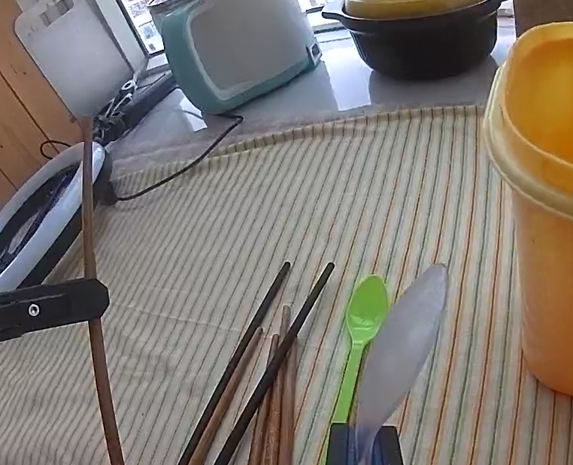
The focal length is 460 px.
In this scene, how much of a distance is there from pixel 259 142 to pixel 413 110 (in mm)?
139

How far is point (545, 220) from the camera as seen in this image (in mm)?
111

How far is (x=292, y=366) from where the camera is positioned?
242mm

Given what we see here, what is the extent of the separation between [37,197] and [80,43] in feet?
0.909

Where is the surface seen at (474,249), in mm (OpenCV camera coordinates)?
(110, 8, 255)

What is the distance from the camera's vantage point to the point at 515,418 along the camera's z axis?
0.179 meters

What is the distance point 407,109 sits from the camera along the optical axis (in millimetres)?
389

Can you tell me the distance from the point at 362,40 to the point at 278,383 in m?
0.332

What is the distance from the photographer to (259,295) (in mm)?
292

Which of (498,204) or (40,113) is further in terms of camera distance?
(40,113)

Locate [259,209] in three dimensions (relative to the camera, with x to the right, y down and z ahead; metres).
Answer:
(-0.020, -0.018, 0.354)

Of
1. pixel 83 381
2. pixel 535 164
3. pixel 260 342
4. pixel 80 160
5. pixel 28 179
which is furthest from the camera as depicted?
pixel 28 179

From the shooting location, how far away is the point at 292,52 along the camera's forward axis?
49.4 centimetres

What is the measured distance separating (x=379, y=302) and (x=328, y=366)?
45mm

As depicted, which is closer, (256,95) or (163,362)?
(163,362)

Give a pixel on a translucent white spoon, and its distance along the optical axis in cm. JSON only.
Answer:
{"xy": [403, 335], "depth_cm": 12.3}

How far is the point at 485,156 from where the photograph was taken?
309 mm

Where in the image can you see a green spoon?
[362,335]

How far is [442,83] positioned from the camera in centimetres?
40.8
